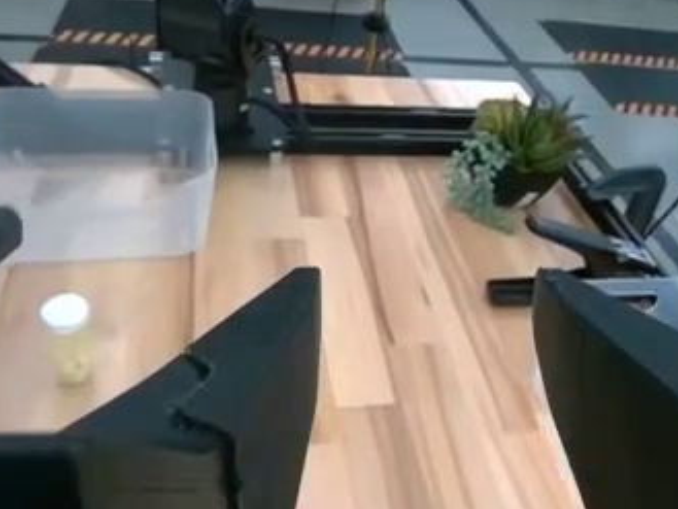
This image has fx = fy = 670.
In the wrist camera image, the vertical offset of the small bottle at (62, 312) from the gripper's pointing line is 0.16 meters down.
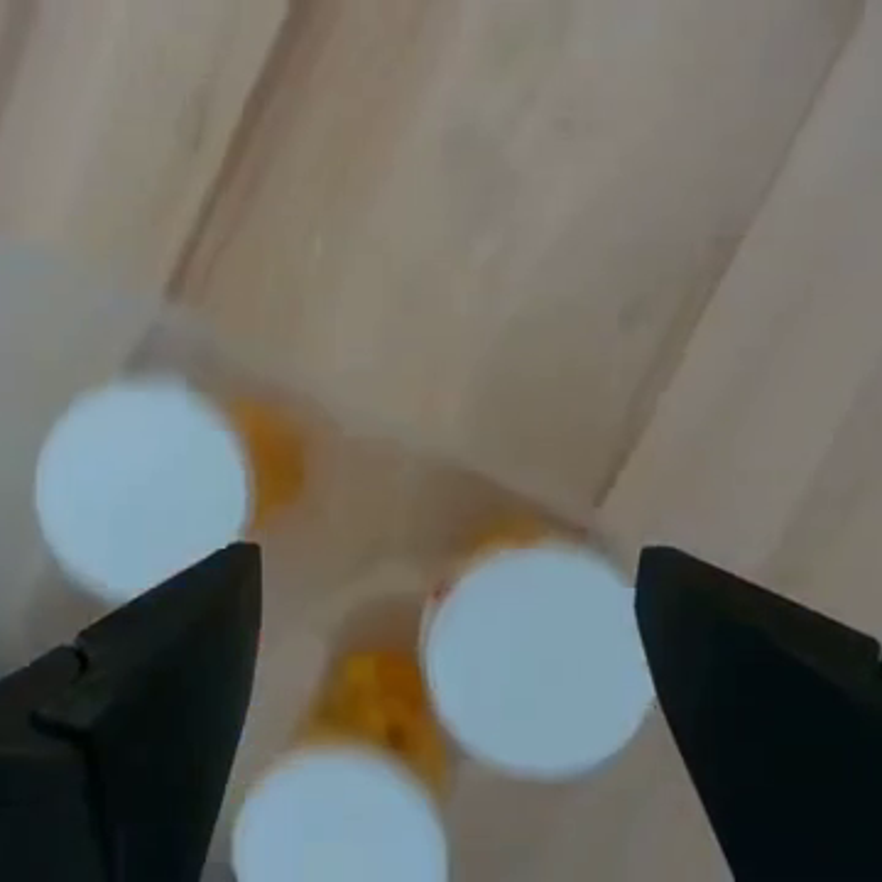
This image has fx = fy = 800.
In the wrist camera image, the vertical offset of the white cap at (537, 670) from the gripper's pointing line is 0.04 meters down.
